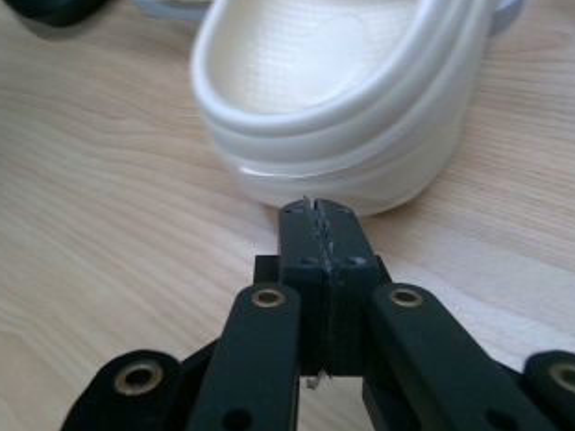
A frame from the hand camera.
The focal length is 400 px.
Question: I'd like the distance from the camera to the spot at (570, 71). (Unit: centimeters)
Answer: 15.3 centimeters

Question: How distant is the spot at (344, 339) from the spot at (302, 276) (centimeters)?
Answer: 1.5 centimeters

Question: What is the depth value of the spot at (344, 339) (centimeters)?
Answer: 8.0 centimeters

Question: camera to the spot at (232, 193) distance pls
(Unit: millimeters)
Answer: 178 millimeters

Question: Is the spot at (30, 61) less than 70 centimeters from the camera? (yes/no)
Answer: yes

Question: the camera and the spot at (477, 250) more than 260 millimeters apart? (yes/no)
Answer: no

